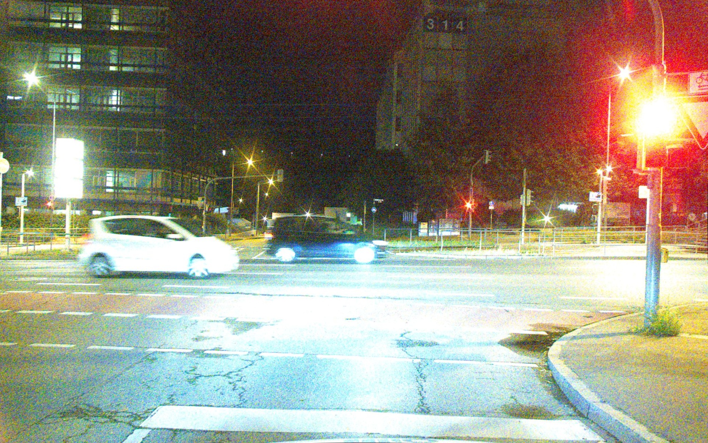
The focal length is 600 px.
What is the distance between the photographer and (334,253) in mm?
20945

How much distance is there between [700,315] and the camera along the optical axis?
1020 centimetres

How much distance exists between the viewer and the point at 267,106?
90.9ft

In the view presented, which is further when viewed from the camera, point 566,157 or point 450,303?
point 566,157

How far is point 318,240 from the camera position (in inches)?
824

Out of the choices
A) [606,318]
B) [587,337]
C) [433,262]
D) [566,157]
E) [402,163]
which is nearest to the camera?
[587,337]

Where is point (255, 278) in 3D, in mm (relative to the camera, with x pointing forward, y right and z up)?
(15800, -2776, -1523)

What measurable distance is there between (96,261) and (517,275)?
1163 cm

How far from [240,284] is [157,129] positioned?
48.9m

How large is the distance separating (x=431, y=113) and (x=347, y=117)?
112ft

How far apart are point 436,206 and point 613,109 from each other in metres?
16.5

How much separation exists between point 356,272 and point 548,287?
18.6 ft

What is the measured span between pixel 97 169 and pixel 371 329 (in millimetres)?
56629

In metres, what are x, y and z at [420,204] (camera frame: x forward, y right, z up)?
(52.18, 5.34, 1.12)

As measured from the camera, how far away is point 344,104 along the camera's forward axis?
2757cm

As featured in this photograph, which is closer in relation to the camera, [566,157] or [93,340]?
[93,340]

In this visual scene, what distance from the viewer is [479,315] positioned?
10334 mm

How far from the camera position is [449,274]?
1760 centimetres

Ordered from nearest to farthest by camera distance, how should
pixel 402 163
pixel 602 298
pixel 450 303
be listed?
pixel 450 303 < pixel 602 298 < pixel 402 163

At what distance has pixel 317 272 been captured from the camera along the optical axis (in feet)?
58.9

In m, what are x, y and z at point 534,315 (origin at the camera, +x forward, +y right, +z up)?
(10.63, 3.12, -1.65)

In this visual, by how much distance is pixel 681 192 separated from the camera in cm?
7297

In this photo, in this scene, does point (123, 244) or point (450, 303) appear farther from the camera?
point (123, 244)
